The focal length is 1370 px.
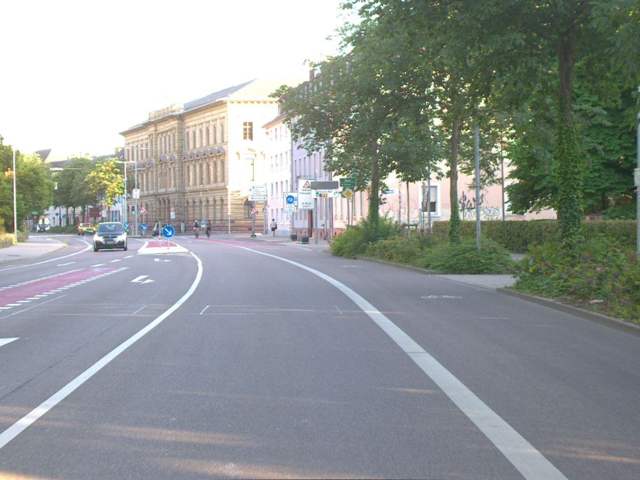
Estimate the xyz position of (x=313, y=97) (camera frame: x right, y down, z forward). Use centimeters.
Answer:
(-25, -589, 5708)

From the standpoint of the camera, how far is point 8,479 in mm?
8133

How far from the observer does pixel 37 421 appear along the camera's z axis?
10.4m

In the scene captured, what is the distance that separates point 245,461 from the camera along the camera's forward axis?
875 cm

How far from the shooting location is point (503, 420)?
10614mm

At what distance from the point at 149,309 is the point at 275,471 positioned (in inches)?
589

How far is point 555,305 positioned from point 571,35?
6.33 meters

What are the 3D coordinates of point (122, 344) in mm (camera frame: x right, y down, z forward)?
(-2385, 1257, 16568)

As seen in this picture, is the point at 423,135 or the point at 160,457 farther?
the point at 423,135

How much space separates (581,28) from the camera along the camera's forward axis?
85.1ft

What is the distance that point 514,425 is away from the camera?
10.4m

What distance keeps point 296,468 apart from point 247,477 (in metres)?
0.40

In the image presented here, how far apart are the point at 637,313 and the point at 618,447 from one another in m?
10.5

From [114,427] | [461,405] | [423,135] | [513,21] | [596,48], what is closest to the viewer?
[114,427]

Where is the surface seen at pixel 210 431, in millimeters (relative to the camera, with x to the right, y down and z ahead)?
(-784, 1365, 9833)

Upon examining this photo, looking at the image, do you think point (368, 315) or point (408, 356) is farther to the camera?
point (368, 315)

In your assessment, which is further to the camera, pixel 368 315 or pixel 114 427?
pixel 368 315

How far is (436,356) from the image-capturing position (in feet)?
50.6

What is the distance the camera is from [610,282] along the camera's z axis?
24.5 m

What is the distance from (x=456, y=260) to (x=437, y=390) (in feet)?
88.1

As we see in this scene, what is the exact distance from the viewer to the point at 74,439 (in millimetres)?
9601

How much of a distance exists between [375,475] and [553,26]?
20272 mm

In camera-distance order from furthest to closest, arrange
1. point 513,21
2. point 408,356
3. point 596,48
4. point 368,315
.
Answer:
point 596,48 → point 513,21 → point 368,315 → point 408,356
